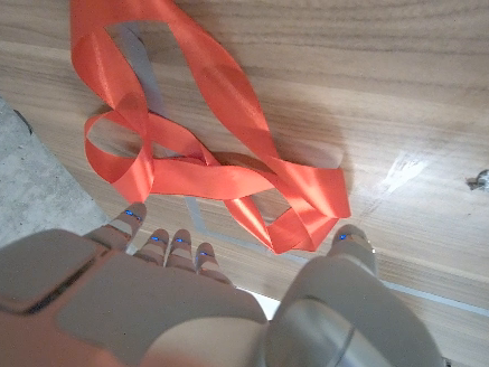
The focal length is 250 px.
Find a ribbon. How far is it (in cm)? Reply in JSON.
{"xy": [189, 173], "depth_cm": 26.1}
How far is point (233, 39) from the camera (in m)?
0.16
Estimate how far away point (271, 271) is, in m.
0.45
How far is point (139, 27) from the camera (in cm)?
17.2
